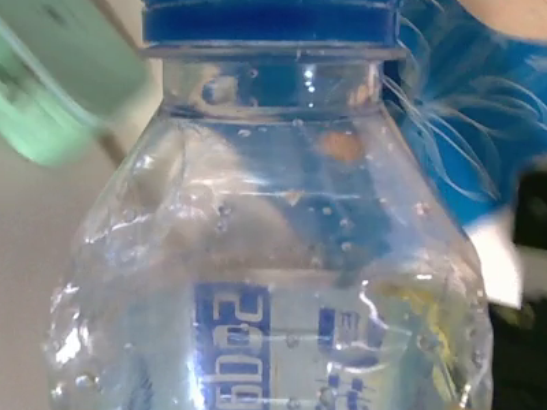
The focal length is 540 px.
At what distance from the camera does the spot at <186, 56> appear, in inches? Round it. Around 3 in.
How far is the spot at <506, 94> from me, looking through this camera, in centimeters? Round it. About 64 cm.
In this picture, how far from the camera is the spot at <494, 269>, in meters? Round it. 0.68 m, roughly.
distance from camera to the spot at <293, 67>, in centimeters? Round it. Depth: 7 cm.
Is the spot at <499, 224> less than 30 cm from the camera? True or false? false
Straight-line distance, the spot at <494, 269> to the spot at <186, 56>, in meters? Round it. Somewhere around 0.68 m.
